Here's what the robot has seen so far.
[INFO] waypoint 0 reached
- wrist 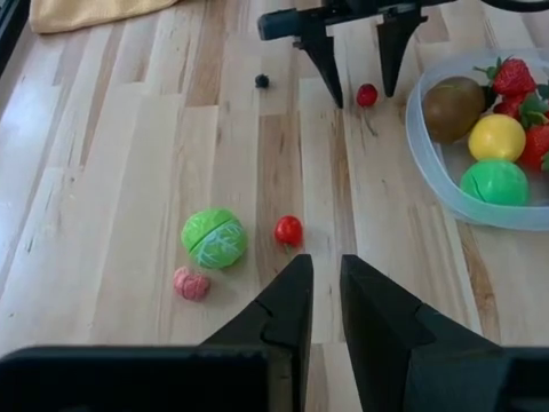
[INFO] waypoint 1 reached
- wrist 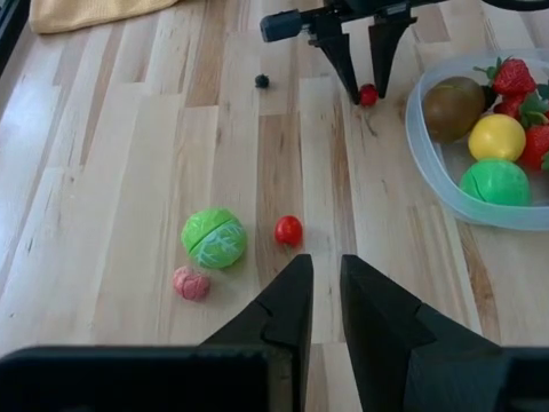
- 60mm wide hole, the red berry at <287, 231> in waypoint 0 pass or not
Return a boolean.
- True
